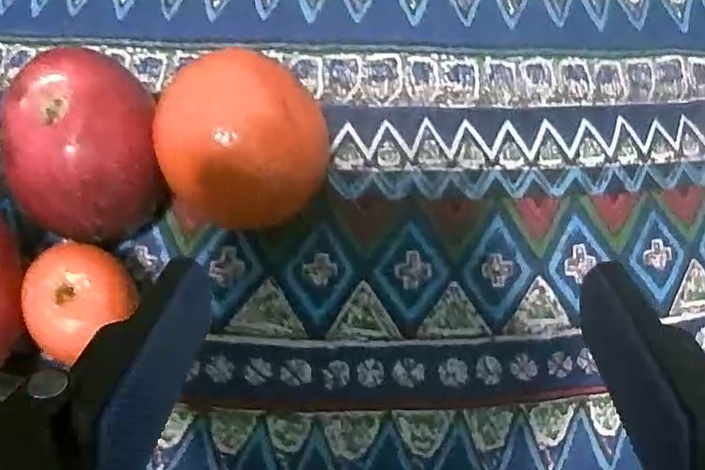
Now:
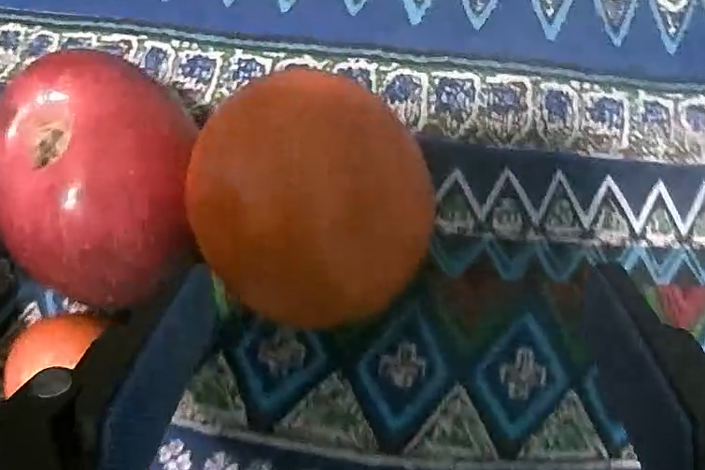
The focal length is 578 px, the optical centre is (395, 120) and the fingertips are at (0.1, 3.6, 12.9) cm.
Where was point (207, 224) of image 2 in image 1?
[173, 165]
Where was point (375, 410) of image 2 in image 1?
[301, 305]
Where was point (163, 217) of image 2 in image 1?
[140, 162]
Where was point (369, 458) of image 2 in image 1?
[300, 343]
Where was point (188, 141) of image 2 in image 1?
[151, 112]
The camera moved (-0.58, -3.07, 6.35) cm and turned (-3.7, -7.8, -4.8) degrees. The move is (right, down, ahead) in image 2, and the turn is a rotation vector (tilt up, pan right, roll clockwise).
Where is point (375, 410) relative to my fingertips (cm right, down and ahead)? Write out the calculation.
Same point in image 1: (301, 305)
Lens distortion: too large to triangulate
Depth ≈ 15.6 cm
Right of the camera ≈ -0.6 cm
Down from the camera ≈ 8.6 cm
Offset = (right, down, depth) - fingertips = (-0.6, 8.6, 15.6) - (0.1, 3.6, 12.9) = (-0.7, 5.0, 2.7) cm
Between the fingers? no
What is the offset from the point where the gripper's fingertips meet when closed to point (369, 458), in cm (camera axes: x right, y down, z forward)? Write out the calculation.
Same point in image 1: (300, 343)
Lens distortion: too large to triangulate
Depth ≈ 14.9 cm
Right of the camera ≈ -0.8 cm
Down from the camera ≈ 9.9 cm
Offset = (right, down, depth) - fingertips = (-0.8, 9.9, 14.9) - (0.1, 3.6, 12.9) = (-0.9, 6.3, 2.0) cm
Between the fingers? no
